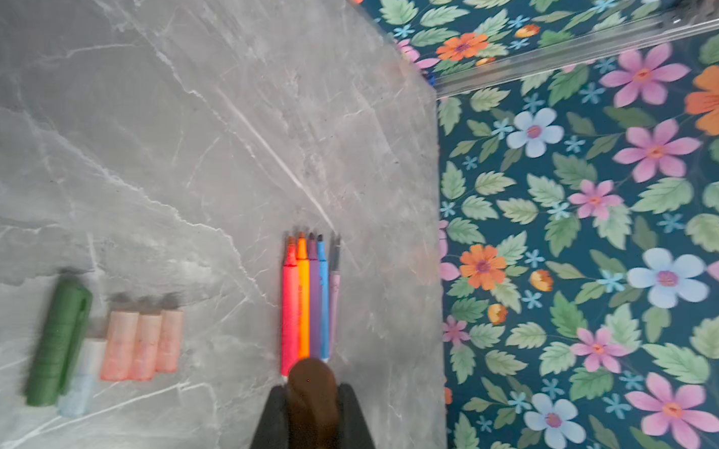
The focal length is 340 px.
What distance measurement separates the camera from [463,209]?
773 mm

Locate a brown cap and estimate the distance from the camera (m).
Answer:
[311, 378], 0.085 m

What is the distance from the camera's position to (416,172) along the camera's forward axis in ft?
2.05

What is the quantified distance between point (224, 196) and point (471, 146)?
2.055 feet

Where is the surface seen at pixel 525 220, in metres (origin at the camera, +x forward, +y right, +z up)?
(0.717, 0.320, 0.008)

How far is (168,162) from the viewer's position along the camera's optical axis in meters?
0.22

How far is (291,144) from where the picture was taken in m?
0.33

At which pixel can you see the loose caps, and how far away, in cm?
(141, 346), 19.3 cm

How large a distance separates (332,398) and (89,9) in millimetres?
243

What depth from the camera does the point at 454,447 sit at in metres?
0.78

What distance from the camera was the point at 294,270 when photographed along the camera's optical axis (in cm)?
31.4

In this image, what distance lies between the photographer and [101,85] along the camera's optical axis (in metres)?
0.18

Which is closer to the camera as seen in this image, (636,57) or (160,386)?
(160,386)

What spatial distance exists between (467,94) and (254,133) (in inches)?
23.97

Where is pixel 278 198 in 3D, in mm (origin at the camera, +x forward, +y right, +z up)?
(317, -79, 23)

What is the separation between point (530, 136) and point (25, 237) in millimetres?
769

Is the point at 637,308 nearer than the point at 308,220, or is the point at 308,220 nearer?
the point at 308,220

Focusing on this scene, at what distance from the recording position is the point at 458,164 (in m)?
0.78

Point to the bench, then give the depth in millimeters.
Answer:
[60, 115], 167 millimeters

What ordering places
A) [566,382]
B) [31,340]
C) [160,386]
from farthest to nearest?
[566,382] > [160,386] > [31,340]
